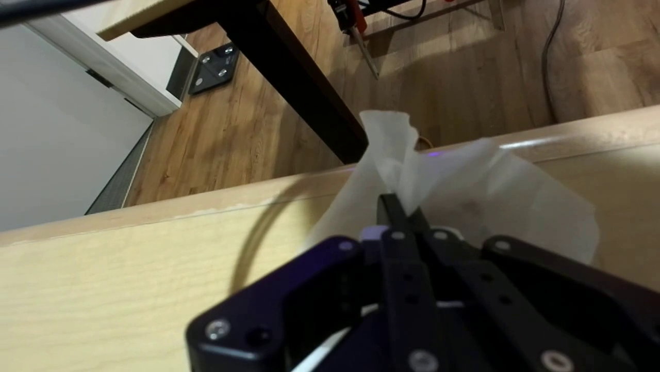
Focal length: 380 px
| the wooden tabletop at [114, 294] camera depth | 25.9 cm |
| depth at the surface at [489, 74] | 112.4 cm |
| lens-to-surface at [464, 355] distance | 8.1 cm |
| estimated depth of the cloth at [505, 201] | 15.9 cm |
